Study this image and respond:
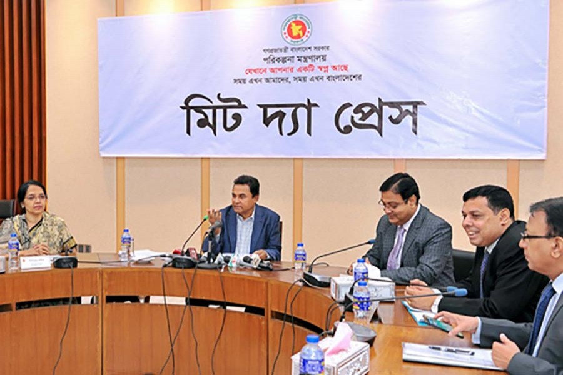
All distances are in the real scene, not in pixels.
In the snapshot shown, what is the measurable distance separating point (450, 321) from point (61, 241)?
9.12 ft

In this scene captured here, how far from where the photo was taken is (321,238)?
176 inches

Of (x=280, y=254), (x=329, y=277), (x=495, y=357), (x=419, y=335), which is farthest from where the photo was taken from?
(x=280, y=254)

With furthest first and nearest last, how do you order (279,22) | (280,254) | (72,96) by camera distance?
1. (72,96)
2. (279,22)
3. (280,254)

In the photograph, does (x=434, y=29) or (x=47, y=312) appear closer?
(x=47, y=312)

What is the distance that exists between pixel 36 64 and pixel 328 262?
3.46 metres

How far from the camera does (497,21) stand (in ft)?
12.3

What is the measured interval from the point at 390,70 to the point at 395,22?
0.35 metres

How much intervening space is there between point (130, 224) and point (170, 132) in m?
0.98

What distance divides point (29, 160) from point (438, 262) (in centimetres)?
432

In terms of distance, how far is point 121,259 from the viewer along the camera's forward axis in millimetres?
3416

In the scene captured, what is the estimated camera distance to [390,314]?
2.20 meters

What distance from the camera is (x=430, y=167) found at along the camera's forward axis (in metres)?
4.15

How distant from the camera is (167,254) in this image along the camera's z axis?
3570 mm

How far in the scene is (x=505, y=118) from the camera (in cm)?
377

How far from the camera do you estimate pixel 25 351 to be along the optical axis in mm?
2980

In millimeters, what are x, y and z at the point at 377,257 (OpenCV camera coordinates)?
(565, 411, 3213)

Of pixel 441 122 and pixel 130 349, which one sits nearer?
pixel 130 349

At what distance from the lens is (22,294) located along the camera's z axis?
298 centimetres

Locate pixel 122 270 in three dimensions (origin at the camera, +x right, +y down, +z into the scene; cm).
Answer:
(-91, 48, 313)

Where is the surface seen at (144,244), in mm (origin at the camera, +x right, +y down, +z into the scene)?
(-1260, 525, 5008)

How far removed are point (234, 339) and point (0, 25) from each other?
4.26 meters

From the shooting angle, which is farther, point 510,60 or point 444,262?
point 510,60
